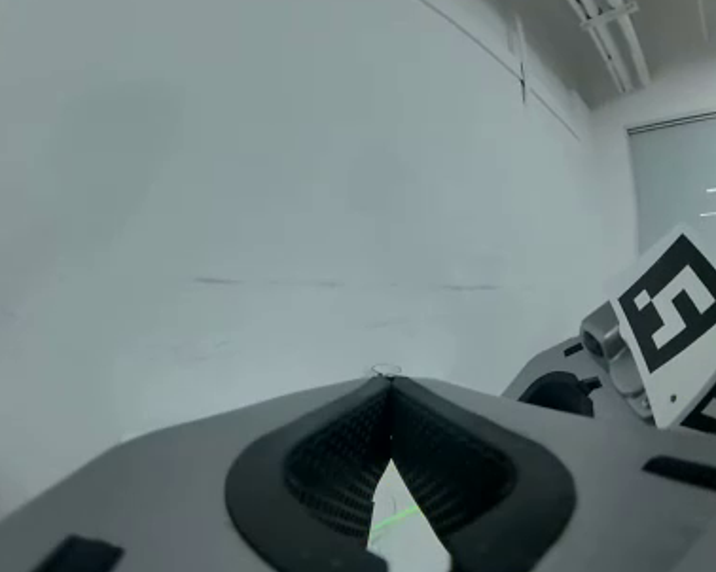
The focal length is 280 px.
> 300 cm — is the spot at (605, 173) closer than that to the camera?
yep
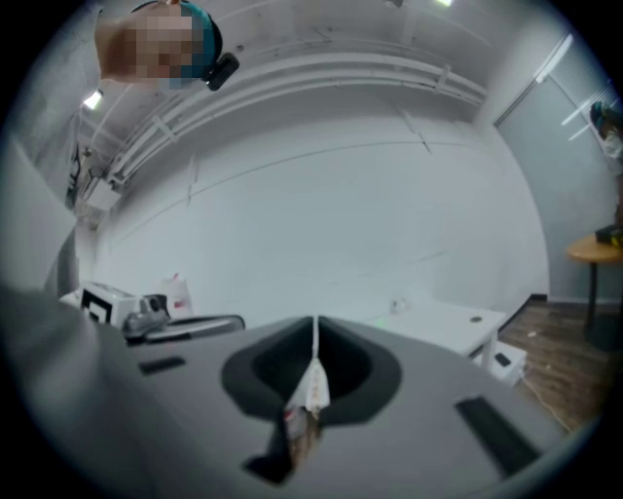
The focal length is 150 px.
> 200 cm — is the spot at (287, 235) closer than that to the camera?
yep
